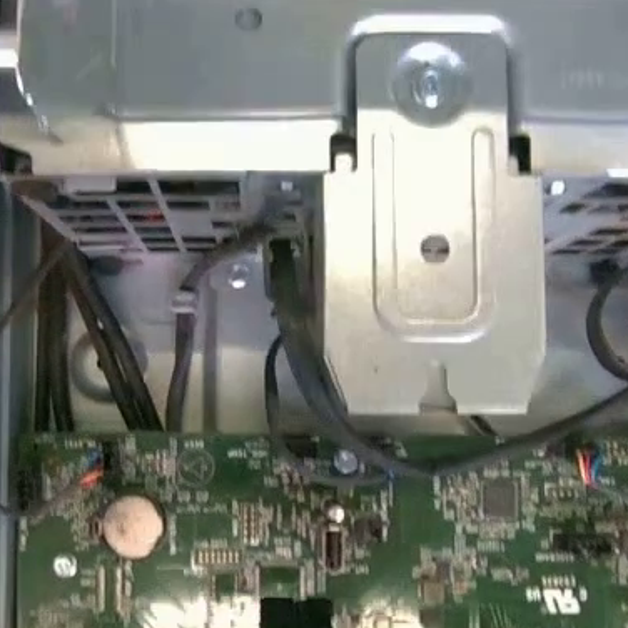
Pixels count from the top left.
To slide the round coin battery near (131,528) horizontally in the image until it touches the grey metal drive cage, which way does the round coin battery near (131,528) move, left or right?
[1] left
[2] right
[2]
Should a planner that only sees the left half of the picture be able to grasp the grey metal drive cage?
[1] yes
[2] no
[2]
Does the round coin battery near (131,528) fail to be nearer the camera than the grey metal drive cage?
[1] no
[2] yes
[2]
